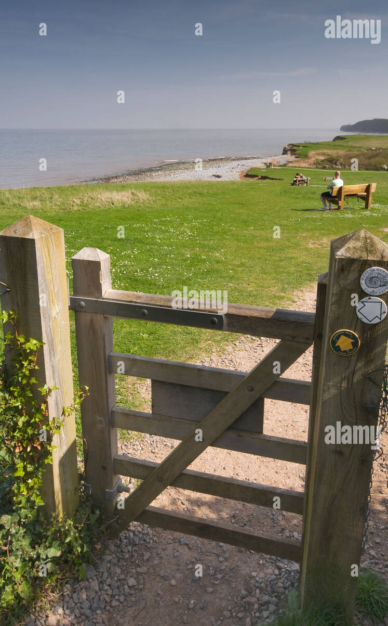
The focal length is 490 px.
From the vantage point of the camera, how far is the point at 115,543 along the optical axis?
3801 millimetres

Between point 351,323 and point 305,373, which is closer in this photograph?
point 351,323

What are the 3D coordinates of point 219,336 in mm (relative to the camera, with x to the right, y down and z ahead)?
(416, 383, 7997)

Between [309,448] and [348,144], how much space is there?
8227cm

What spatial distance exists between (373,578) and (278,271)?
928cm

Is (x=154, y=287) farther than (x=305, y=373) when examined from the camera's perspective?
Yes

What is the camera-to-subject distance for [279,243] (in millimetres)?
15145

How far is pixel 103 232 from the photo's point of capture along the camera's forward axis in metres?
16.1

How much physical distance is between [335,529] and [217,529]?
1.05 m

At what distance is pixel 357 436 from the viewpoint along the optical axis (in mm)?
2475

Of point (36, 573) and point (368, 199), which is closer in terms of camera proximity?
point (36, 573)

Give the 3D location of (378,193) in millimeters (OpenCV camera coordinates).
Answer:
(10038, -6499, 26714)

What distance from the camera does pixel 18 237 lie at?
2.84m

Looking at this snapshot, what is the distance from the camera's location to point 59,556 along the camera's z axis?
3.42 meters

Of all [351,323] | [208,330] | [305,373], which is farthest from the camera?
[208,330]

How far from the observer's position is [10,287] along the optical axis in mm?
2950

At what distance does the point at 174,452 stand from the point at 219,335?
4741mm

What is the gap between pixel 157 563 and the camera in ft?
12.2

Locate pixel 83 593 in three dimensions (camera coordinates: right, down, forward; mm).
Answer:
(-770, 1958, 3388)

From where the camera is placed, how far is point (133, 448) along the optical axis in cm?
509

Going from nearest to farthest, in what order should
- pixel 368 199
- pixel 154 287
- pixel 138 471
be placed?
1. pixel 138 471
2. pixel 154 287
3. pixel 368 199

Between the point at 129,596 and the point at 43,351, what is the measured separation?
1.89 metres

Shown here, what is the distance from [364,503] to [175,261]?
10.4 metres
